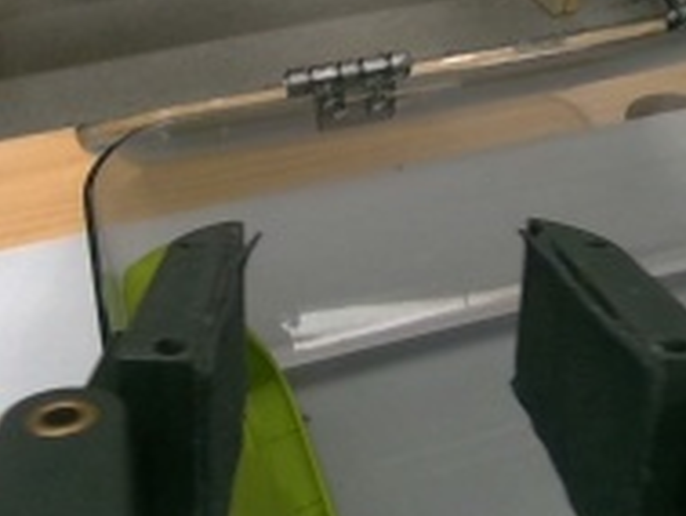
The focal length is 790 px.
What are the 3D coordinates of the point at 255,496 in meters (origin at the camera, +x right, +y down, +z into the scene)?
(-0.023, 0.063, 0.210)

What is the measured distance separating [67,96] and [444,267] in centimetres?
133.9

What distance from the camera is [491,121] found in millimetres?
204

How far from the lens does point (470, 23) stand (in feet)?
5.29

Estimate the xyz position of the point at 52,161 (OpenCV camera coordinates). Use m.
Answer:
(-0.131, -0.043, 0.346)

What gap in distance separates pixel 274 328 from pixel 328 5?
1512 millimetres

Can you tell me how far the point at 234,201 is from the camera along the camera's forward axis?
0.20m

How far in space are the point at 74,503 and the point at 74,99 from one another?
1484 mm

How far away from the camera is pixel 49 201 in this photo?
326 mm

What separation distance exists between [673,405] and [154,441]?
0.161 ft

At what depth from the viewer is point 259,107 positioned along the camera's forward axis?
0.18m

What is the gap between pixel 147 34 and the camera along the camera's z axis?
5.209 feet

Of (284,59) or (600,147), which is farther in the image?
(284,59)

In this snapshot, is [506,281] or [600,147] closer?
[600,147]

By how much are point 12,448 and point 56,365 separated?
193 millimetres

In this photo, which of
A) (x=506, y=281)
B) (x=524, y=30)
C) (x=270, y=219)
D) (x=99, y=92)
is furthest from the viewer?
(x=524, y=30)

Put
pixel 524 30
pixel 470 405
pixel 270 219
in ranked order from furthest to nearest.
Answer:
1. pixel 524 30
2. pixel 470 405
3. pixel 270 219

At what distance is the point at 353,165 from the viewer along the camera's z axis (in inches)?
7.85

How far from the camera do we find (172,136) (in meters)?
0.17

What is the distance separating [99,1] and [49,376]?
5.318 ft

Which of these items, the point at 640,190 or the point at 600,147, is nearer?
the point at 600,147

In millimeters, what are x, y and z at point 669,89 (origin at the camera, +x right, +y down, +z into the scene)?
(88, -46, 217)

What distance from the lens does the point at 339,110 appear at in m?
0.18
